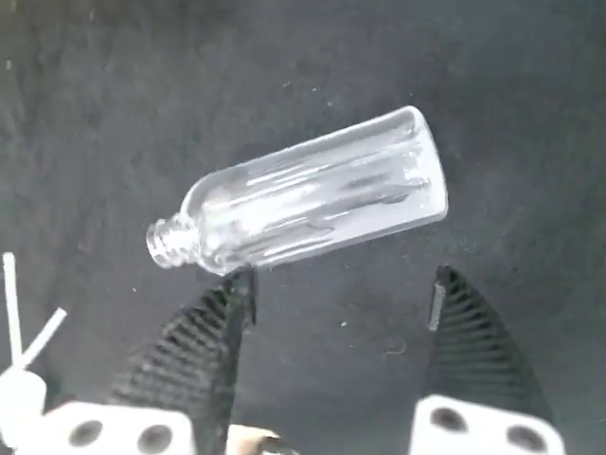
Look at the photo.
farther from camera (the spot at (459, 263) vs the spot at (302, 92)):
the spot at (459, 263)
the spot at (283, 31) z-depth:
0.156 m
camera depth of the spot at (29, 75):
0.167 m
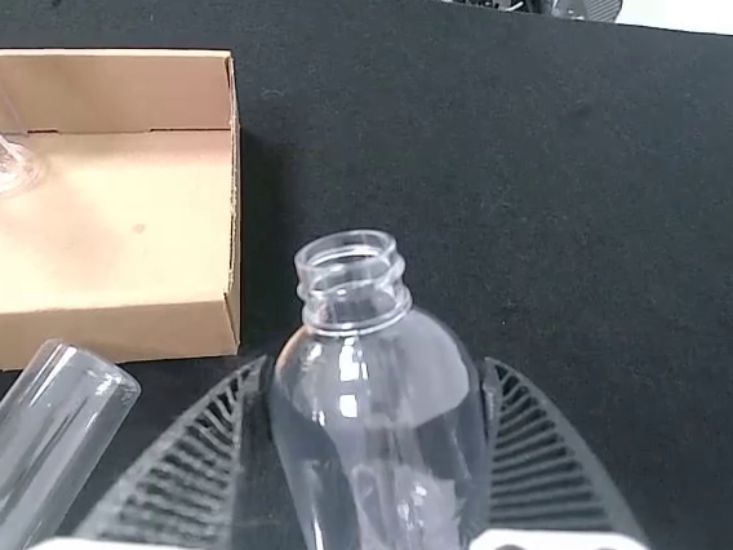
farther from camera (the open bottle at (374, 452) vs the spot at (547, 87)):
the spot at (547, 87)
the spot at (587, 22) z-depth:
0.383 m
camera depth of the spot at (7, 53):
0.281 m
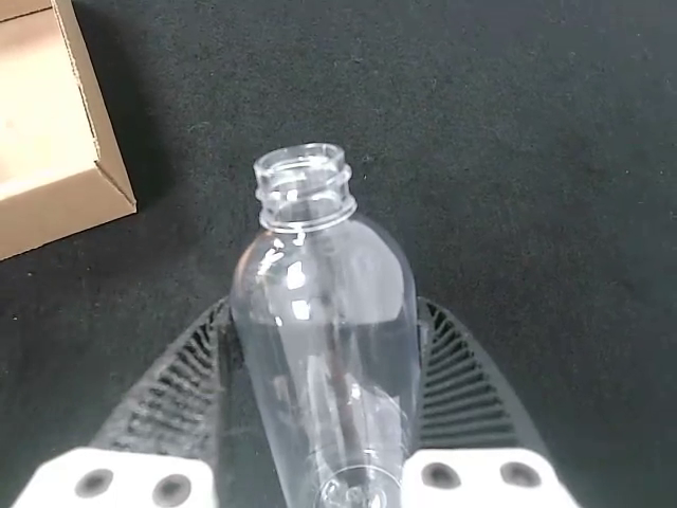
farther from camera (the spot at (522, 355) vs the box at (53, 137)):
the box at (53, 137)
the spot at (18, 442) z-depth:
0.219 m
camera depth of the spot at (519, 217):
0.251 m
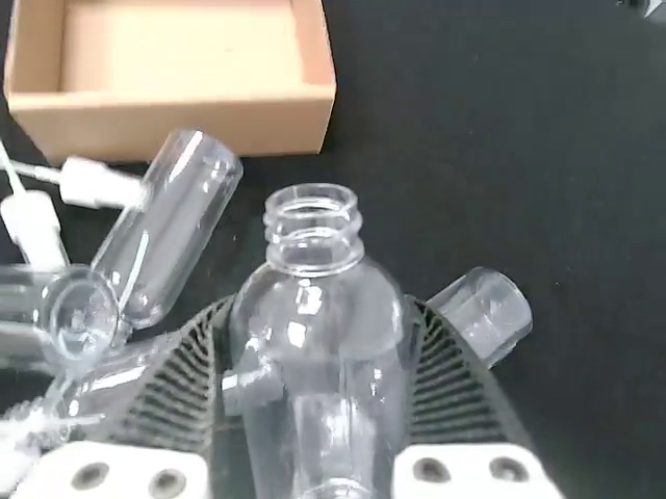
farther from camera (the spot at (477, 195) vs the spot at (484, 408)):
the spot at (477, 195)
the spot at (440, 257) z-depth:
0.266 m
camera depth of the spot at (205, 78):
0.300 m
